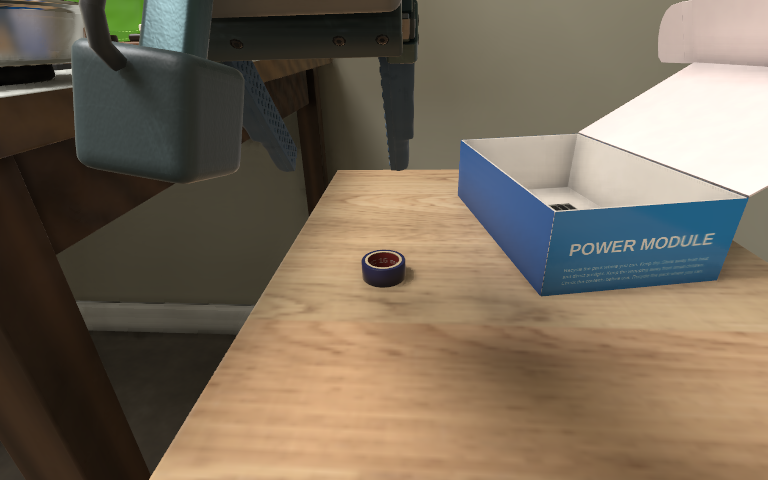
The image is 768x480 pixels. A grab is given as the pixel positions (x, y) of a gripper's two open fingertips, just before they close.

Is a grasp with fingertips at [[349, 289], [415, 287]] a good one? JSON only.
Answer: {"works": false, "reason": "slips"}

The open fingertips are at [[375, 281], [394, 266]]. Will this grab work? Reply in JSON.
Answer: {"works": false, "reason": "too_narrow"}

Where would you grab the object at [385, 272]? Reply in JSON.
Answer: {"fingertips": [[348, 274], [417, 272]]}

